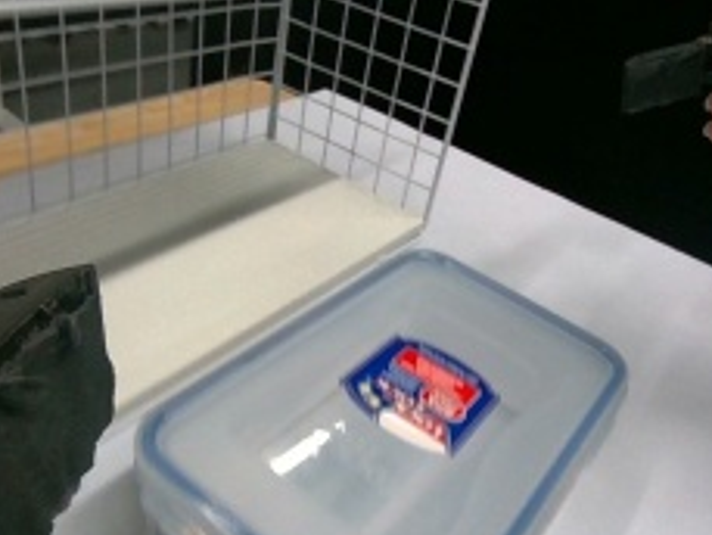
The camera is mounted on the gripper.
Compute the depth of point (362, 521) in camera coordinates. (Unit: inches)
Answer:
8
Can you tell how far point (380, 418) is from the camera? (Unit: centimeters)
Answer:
24
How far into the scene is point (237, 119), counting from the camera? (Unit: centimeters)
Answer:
60
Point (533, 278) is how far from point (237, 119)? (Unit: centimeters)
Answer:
30
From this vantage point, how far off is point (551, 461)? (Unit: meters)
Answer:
0.24
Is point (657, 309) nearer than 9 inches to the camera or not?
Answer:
no
